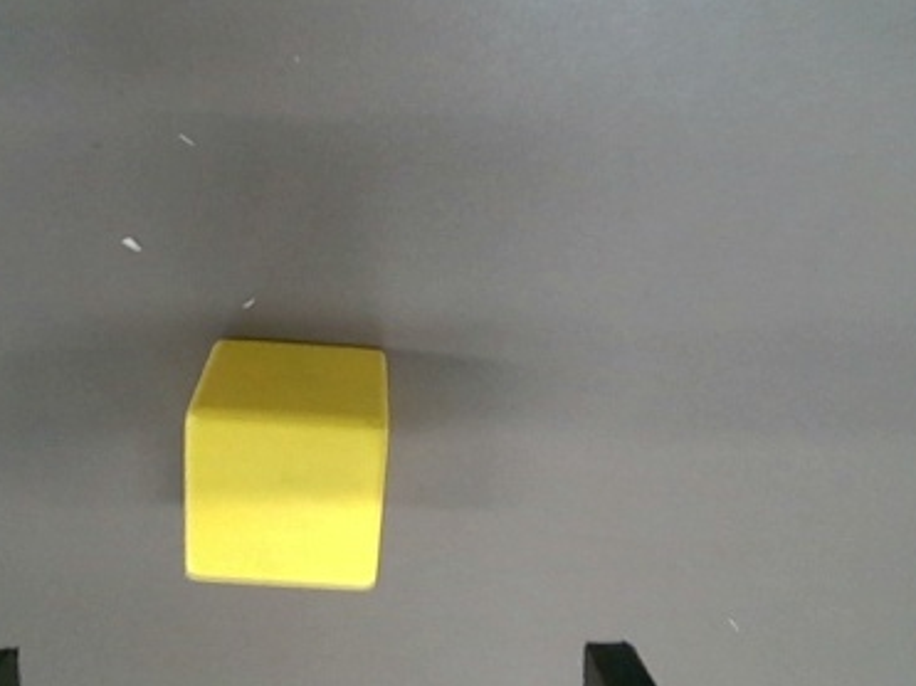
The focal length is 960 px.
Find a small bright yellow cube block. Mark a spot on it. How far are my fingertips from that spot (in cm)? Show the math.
Where the fingertips would meet: at (303, 662), depth ~ 16.4 cm
Small bright yellow cube block: at (287, 423), depth ~ 23.0 cm
Ahead = object depth - fingertip depth = 23.0 - 16.4 = 6.6 cm
Right of the fingertips ~ -0.8 cm
Down from the fingertips ~ -3.4 cm
Straight-line distance = sqrt(ahead**2 + right**2 + down**2) = sqrt(6.6**2 + (-0.8)**2 + (-3.4)**2) = 7.5 cm
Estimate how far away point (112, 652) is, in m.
0.316
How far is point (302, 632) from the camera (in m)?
0.312
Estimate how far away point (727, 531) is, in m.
0.296
